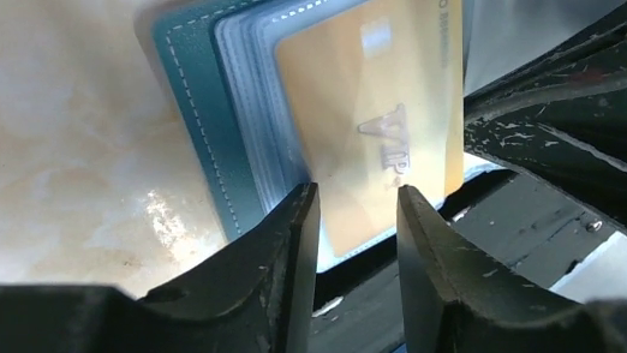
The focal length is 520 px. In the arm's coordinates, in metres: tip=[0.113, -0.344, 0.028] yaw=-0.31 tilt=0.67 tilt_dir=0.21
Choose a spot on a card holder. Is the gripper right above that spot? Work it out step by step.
Card holder: pixel (186, 45)
Spot straight below the gripper: (341, 188)
Offset right in the image ≈ -0.035 m
Offset up in the image ≈ 0.051 m
Image right, in the arm's axes = (cos(yaw), sin(yaw)) = (cos(-0.31), sin(-0.31)) = (0.952, -0.305)
Image up, in the arm's axes = (-sin(yaw), cos(yaw)) = (0.305, 0.952)
Move = offset right × image right + offset up × image up = -0.035 × (0.952, -0.305) + 0.051 × (0.305, 0.952) = (-0.018, 0.059) m
Goal = tip + move = (0.113, -0.344) + (-0.018, 0.059) = (0.095, -0.285) m
Length of the move = √((-0.018)² + 0.059²) = 0.062 m
Lined up (within 0.02 m)? 0.062 ≥ 0.02, so no
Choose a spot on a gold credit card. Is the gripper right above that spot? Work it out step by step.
Gold credit card: pixel (371, 65)
Spot straight below the gripper: (341, 188)
Offset right in the image ≈ 0.009 m
Offset up in the image ≈ 0.038 m
Image right, in the arm's axes = (cos(yaw), sin(yaw)) = (cos(-0.31), sin(-0.31)) = (0.952, -0.305)
Image up, in the arm's axes = (-sin(yaw), cos(yaw)) = (0.305, 0.952)
Move = offset right × image right + offset up × image up = 0.009 × (0.952, -0.305) + 0.038 × (0.305, 0.952) = (0.020, 0.033) m
Goal = tip + move = (0.113, -0.344) + (0.020, 0.033) = (0.133, -0.311) m
Length of the move = √(0.020² + 0.033²) = 0.039 m
Lined up (within 0.02 m)? 0.039 ≥ 0.02, so no
